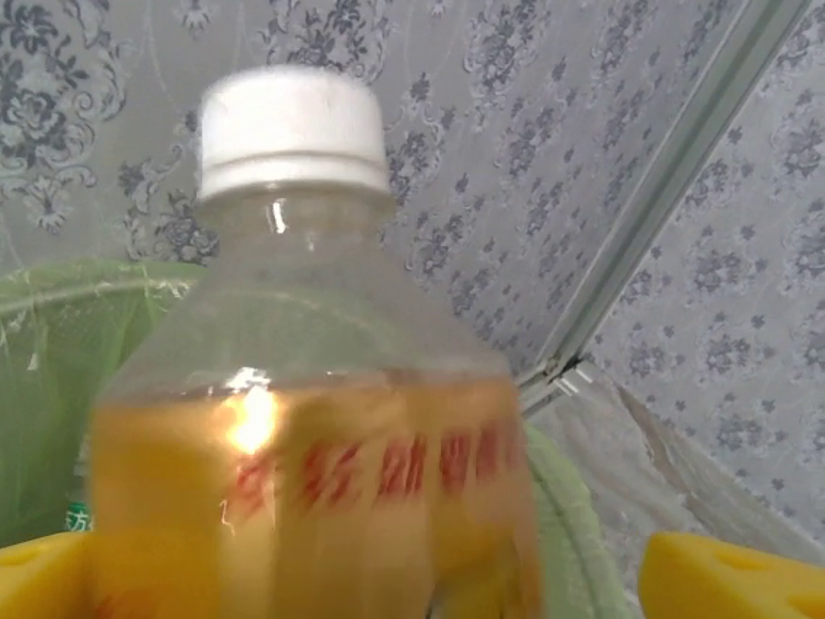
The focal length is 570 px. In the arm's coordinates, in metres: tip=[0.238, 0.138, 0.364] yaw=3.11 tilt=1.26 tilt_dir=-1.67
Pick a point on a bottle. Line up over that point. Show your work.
Bottle: pixel (316, 532)
Going straight down, the gripper lands at: (374, 565)
Offset right in the image: about -0.013 m
Offset up in the image: about -0.009 m (as if seen from straight overhead; perspective puts the point's pixel above the landing spot)
Image right, in the arm's axes = (cos(yaw), sin(yaw)) = (cos(3.11), sin(3.11)) = (-1.000, 0.032)
Image up, in the arm's axes = (-sin(yaw), cos(yaw)) = (-0.032, -1.000)
Move = offset right * image right + offset up * image up = -0.013 * (-1.000, 0.032) + (-0.009) * (-0.032, -1.000) = (0.013, 0.009) m
New position = tip + move = (0.238, 0.138) + (0.013, 0.009) = (0.251, 0.147) m
Length of the move = sqrt(0.013^2 + 0.009^2) = 0.016 m
Lined up before moving (within 0.02 m)? 0.016 < 0.02, so yes
